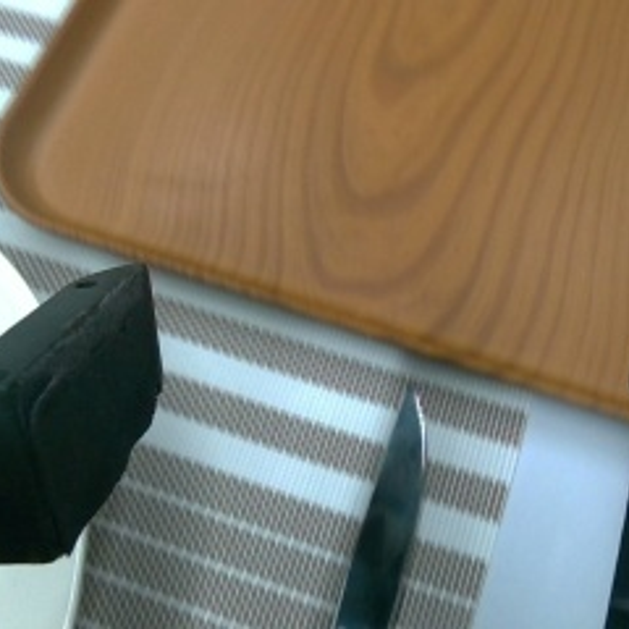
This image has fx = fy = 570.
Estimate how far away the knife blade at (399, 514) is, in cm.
16.1
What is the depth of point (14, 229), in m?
0.192
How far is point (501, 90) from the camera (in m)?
0.207
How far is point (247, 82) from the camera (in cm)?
20.8
